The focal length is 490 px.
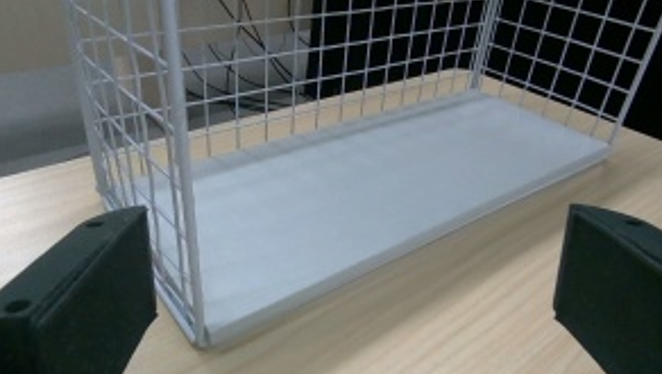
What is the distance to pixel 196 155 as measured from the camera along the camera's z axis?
1.265 feet

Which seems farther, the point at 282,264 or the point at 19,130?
the point at 19,130

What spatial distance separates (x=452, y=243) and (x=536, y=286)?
57mm

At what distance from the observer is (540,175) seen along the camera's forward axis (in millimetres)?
388

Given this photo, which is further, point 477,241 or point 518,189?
point 518,189

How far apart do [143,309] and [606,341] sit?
8.5cm

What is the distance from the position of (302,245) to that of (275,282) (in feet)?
0.12

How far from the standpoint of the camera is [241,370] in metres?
0.23

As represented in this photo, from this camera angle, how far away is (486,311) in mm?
278

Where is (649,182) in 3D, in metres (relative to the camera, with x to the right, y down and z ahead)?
(0.269, -0.004, 0.423)

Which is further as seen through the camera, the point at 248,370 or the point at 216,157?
the point at 216,157

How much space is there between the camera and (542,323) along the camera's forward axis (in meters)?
0.27

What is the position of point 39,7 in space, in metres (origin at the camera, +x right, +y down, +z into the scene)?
(-0.777, -0.477, 1.284)

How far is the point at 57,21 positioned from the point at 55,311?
60.28 inches

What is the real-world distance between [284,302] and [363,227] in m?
0.08

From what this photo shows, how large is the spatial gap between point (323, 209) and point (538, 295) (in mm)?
140

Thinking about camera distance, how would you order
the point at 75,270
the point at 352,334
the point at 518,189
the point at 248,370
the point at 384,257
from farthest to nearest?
the point at 518,189 → the point at 384,257 → the point at 352,334 → the point at 248,370 → the point at 75,270

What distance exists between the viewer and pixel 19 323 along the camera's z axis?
0.192 feet

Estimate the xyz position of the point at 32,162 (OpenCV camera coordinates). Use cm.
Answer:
(-94.8, -7.9, 152.6)

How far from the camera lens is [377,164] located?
15.05 inches

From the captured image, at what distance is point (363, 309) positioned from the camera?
27.1cm

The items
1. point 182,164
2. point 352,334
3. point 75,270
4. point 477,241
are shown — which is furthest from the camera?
point 477,241

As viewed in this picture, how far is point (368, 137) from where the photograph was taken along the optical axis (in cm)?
42.2
